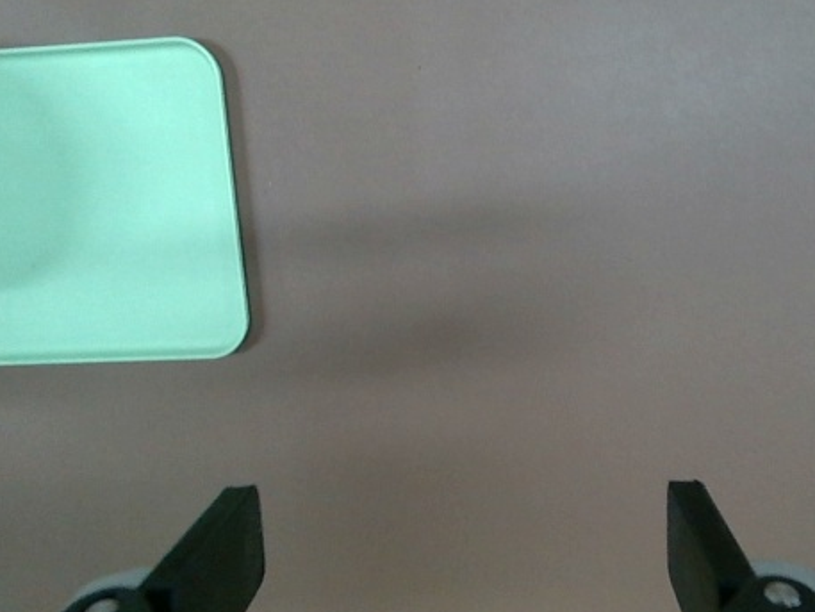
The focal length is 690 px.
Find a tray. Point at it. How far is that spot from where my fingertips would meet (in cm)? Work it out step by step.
Where the fingertips would meet: pixel (465, 493), depth ≈ 16.4 cm
Tray: pixel (88, 238), depth ≈ 58.4 cm
Ahead = object depth - fingertip depth = 58.4 - 16.4 = 42.0 cm
Right of the fingertips ≈ -35.0 cm
Down from the fingertips ≈ -6.3 cm
Total distance = √(ahead² + right² + down²) = √(42.0² + (-35.0)² + (-6.3)²) = 55.0 cm
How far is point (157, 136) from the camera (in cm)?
56.8
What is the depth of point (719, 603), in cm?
11.2
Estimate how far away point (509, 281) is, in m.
0.569
